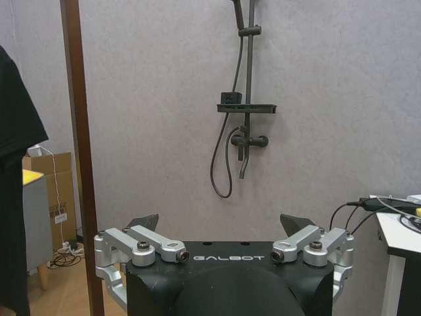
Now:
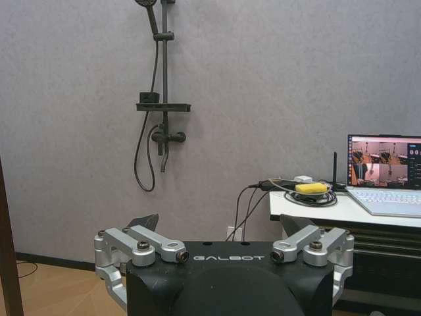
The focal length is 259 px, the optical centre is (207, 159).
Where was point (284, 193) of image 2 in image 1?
[399, 216]
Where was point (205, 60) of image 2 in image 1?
[296, 55]
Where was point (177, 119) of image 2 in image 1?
[260, 121]
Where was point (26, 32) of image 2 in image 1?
[117, 38]
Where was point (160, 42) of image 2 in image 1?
[245, 38]
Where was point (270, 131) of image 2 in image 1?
[374, 138]
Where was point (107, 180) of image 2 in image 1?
[183, 182]
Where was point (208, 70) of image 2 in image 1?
[299, 67]
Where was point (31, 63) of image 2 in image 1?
[119, 67]
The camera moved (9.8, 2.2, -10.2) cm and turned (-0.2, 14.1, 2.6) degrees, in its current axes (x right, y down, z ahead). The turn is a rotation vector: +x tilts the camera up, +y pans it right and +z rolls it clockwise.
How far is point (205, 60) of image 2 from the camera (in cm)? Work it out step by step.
In image 1: (296, 55)
Lens distortion: small
Without the rotation = (296, 55) rotated by (0.2, -14.1, -2.6) degrees = (225, 57)
Parallax in x = 225 - 205 = 20 px
Pixels from centre = 225 - 207 = 18 px
Depth = (focal length * move right - pixels from centre * move ahead) / parallax = (259 * 9.8 - 18 * (-10.2)) / 20 = (2538.2 - (-183.6)) / 20 = 2721.8 / 20 = 136.1 cm
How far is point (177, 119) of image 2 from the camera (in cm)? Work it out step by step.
In image 1: (260, 121)
Lens distortion: small
Without the rotation = (260, 121) rotated by (0.2, -14.1, -2.6) degrees = (194, 120)
Parallax in x = 194 - 177 = 17 px
Pixels from centre = 194 - 207 = -13 px
Depth = (focal length * move right - pixels from centre * move ahead) / parallax = (259 * 9.8 - (-13) * (-10.2)) / 17 = (2538.2 - 132.6) / 17 = 2405.6 / 17 = 141.5 cm
